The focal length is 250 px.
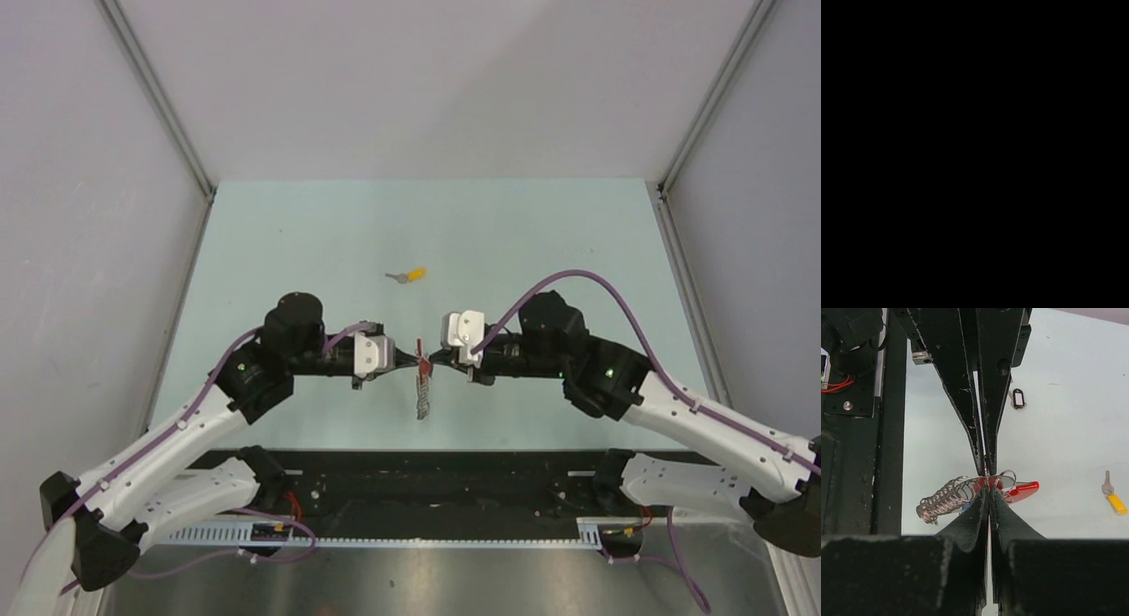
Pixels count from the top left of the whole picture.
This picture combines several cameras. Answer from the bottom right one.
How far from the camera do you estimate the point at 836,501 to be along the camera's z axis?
37.3cm

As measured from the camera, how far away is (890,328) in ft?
1.667

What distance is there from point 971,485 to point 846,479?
0.275 m

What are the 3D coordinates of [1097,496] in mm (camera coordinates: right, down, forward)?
(238, 68, 471)

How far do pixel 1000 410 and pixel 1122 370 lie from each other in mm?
624

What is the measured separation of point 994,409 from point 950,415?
1.064 ft

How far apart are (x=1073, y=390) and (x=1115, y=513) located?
0.914ft

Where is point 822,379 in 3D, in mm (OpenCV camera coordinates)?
(-252, -137, 430)

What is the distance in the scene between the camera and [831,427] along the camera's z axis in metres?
0.407

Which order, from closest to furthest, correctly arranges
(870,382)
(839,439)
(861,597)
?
(861,597) → (839,439) → (870,382)

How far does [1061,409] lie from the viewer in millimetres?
527

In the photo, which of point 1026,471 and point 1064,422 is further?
point 1064,422

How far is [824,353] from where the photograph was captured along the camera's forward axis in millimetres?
451

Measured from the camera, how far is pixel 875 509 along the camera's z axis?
0.384m

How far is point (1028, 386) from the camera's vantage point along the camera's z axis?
20.78 inches

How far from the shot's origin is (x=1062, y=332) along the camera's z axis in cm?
61.1

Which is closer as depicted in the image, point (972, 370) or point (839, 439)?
point (972, 370)
